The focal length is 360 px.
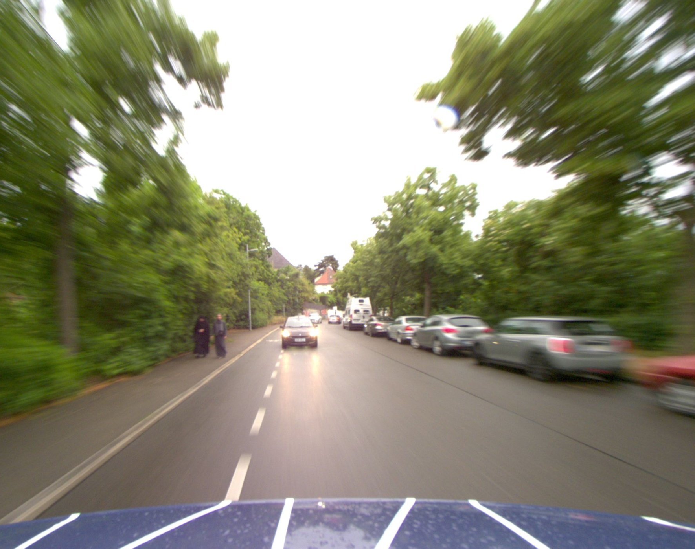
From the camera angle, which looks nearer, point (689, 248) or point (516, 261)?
point (689, 248)

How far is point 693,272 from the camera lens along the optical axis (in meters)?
8.26

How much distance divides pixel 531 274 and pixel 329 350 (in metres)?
11.6

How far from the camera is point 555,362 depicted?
788 cm

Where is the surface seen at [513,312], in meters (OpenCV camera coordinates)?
(9.96, 2.52, 24.02)

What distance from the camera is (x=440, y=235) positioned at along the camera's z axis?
21.8 meters

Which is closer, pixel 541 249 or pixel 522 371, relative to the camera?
pixel 522 371

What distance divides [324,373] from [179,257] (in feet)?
20.9

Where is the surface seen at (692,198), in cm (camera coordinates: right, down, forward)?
(652, -138, 836)

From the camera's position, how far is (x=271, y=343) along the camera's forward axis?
20077 millimetres

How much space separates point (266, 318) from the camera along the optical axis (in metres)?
40.6

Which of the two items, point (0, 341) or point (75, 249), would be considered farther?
point (75, 249)

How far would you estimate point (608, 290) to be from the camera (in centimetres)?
1522

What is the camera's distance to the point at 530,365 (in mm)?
8505

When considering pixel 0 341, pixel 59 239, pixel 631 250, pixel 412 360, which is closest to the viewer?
pixel 0 341

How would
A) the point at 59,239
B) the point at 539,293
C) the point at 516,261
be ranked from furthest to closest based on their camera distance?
the point at 516,261, the point at 539,293, the point at 59,239

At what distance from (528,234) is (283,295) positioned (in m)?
39.5

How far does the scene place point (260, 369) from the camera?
10401 millimetres

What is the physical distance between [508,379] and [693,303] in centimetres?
356

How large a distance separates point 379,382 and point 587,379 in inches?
160

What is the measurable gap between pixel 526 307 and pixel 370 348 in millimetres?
9525

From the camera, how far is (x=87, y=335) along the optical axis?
24.8ft

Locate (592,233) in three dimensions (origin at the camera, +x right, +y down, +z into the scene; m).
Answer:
(5.92, -0.91, 10.19)
